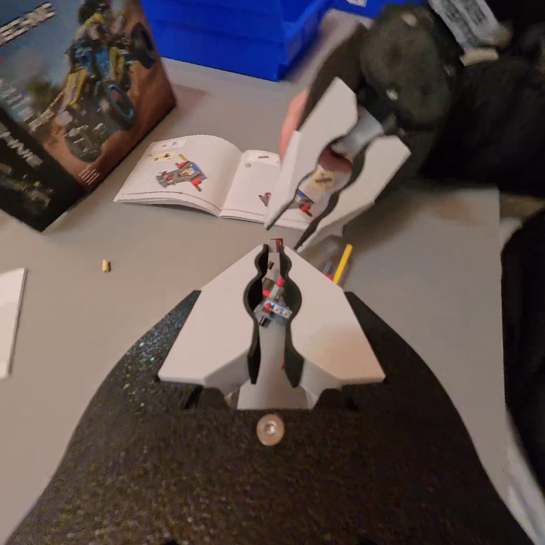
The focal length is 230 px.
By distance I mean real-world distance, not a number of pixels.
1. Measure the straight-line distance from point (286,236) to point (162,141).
8.6 inches
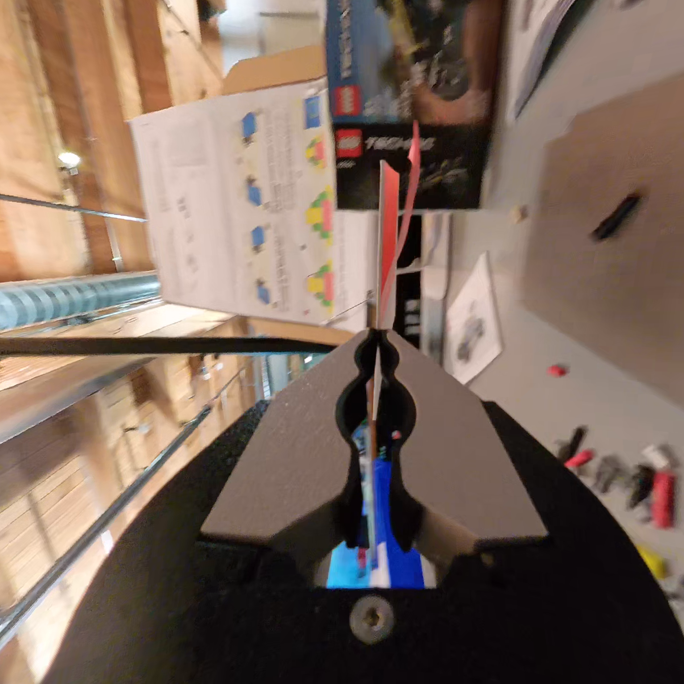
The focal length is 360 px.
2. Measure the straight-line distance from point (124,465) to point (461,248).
186.1 inches
